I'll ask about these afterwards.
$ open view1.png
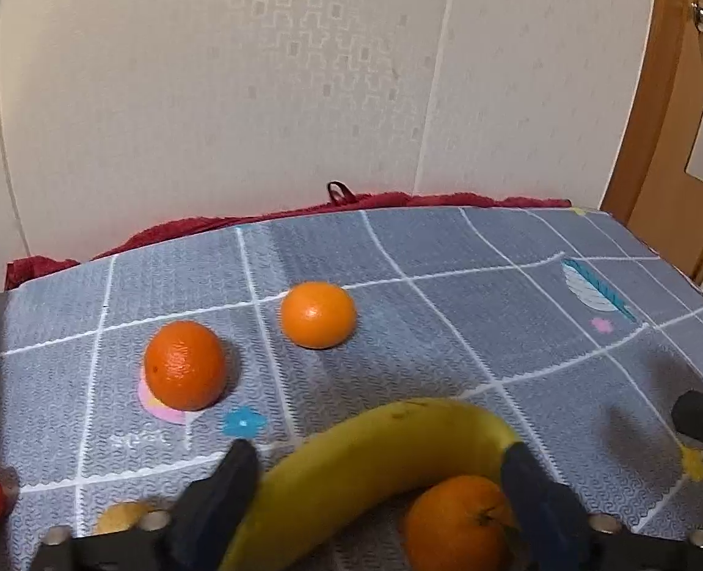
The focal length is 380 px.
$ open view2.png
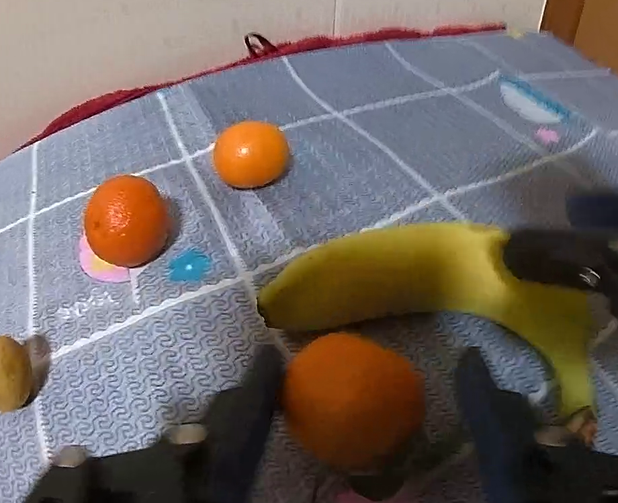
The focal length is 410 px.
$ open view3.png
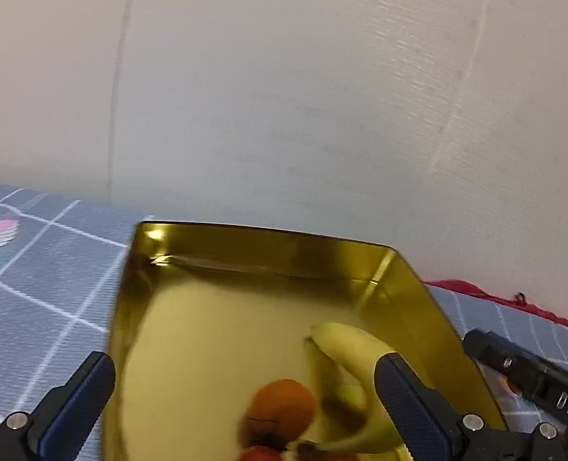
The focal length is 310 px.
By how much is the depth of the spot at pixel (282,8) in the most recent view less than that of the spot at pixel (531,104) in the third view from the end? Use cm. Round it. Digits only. 10
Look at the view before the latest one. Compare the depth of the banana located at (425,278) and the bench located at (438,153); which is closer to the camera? banana
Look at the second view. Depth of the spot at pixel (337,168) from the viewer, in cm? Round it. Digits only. 23
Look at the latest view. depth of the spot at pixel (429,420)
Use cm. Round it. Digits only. 7
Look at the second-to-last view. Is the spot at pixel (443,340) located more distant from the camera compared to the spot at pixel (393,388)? Yes
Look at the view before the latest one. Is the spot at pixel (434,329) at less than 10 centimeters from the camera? No
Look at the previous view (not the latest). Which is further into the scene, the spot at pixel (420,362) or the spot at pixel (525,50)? spot at pixel (525,50)
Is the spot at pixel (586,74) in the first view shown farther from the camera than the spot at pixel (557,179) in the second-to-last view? Yes
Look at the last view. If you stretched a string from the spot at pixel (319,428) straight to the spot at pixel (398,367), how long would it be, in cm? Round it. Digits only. 13
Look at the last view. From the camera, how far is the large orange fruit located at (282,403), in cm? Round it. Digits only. 16
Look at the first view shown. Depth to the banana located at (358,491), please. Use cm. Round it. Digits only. 11
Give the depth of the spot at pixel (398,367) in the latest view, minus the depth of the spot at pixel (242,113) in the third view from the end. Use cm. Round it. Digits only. -19
